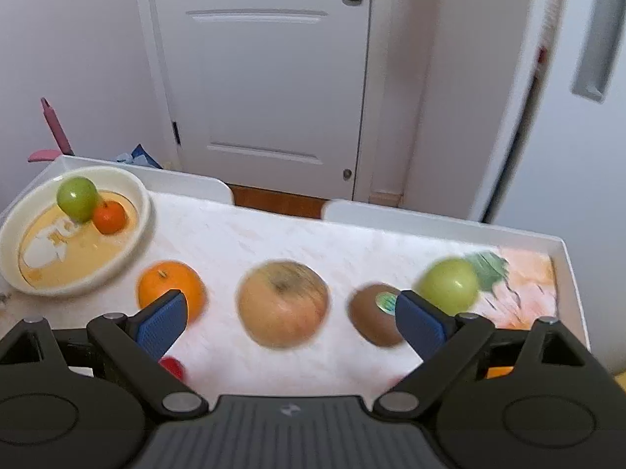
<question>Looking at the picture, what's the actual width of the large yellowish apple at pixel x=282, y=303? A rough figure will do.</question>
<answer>approx. 71 mm</answer>
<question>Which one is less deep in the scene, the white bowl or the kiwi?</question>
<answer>the kiwi</answer>
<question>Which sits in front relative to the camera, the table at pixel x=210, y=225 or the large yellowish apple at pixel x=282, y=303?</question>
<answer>the large yellowish apple</answer>
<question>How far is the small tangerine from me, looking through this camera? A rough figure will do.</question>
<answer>approx. 379 mm</answer>
